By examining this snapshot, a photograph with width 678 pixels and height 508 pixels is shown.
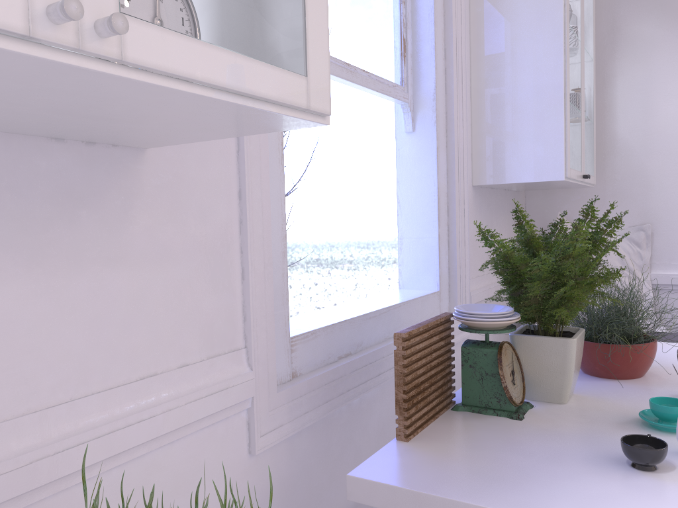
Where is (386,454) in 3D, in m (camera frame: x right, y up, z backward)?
(0.10, -0.41, -1.19)

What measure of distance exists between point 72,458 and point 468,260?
1.89 m

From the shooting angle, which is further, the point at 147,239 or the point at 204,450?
the point at 204,450

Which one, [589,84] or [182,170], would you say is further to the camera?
[589,84]

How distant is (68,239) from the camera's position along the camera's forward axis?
0.92 meters

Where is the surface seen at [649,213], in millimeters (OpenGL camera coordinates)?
(1622, 213, -3070)

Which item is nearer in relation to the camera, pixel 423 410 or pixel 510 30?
pixel 423 410

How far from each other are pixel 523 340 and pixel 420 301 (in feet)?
2.37

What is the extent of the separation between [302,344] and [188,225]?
1.74 ft

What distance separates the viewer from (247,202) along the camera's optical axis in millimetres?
1259

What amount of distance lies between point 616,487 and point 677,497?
0.09 meters

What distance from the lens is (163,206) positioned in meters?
1.08

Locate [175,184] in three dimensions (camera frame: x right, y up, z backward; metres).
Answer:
(-0.31, 0.13, -1.11)

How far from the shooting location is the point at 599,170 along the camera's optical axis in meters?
3.18

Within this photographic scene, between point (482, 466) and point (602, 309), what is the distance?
32.1 inches

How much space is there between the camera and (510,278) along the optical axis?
1.49 m

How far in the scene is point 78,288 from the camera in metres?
0.93

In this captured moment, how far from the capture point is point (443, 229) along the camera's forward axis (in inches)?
94.0

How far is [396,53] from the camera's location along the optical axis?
2.26m

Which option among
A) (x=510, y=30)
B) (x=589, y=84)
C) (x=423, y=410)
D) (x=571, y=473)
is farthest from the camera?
(x=589, y=84)

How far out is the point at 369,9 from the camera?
2.08 meters

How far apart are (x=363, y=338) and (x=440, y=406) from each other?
447 mm

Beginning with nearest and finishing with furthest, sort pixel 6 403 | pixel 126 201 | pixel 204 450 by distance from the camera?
pixel 6 403 → pixel 126 201 → pixel 204 450
